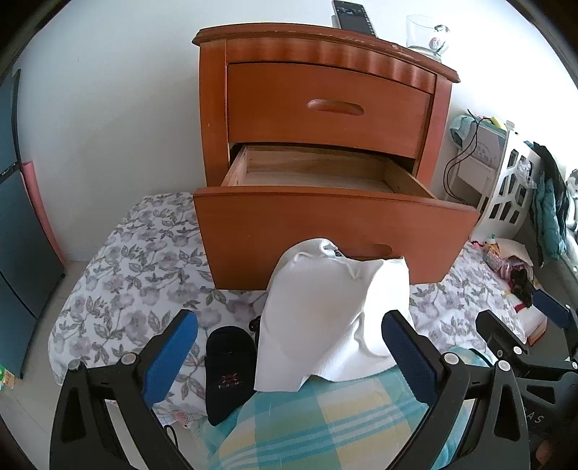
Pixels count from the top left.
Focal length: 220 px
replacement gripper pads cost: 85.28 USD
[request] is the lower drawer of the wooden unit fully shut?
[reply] No, the lower drawer is pulled open.
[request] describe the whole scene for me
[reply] A brown wooden drawer unit stands against a pale wall at the edge of a mattress with a grey floral print, and one of its drawers is open. White and black cloth items lie in front of it, with a checked fabric nearer the camera. Black gripper parts with blue pads come in from the lower left and right.
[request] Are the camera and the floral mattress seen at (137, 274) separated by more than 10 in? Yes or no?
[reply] Yes
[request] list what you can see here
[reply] A wooden drawer unit with a phone-like device and a clear glass on top, a floral mattress, white and black cloth items, a checked blue and yellow fabric, a white plastic rack with a cable, and black gripper parts with blue pads.
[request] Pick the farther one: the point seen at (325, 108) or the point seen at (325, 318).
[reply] Out of the point seen at (325, 108) and the point seen at (325, 318), the one further from the camera is the point seen at (325, 108).
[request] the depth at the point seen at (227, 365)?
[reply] In camera coordinates, the point seen at (227, 365) has a depth of 11.7 in.
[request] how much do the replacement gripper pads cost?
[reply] The replacement gripper pads cost 85.28 USD.
